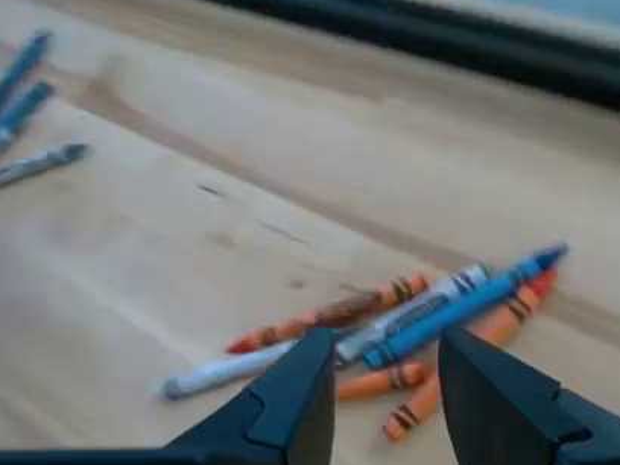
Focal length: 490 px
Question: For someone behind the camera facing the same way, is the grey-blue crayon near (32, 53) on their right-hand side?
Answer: no

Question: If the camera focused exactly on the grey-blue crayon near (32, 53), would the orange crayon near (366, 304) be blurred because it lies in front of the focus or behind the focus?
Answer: in front of the focus

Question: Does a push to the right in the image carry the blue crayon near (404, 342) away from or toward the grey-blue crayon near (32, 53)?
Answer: away from

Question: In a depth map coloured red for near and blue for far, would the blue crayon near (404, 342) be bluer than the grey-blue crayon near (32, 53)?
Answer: no

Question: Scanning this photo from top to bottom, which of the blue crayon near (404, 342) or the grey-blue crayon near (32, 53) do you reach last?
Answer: the blue crayon

